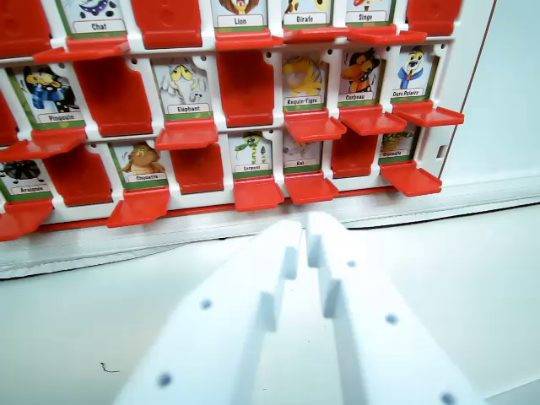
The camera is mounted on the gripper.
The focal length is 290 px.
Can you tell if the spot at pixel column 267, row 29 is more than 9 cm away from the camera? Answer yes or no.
Yes
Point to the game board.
column 344, row 114
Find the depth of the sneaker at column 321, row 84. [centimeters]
Sneaker not visible
